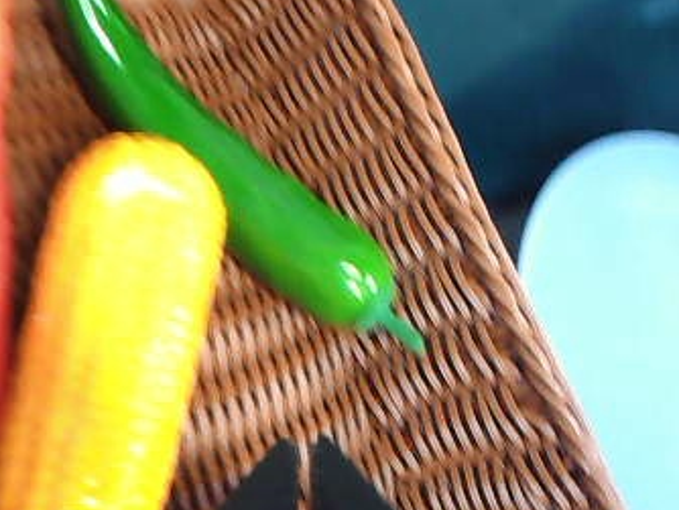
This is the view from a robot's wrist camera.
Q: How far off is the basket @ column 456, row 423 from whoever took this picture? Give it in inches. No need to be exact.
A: 12in
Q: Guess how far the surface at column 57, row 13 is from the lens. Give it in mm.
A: 303mm
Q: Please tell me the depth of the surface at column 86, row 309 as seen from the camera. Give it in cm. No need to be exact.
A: 23cm
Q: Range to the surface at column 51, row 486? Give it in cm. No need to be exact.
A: 22cm
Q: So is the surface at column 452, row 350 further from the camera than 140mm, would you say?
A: Yes
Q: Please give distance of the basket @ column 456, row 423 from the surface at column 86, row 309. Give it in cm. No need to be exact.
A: 13cm
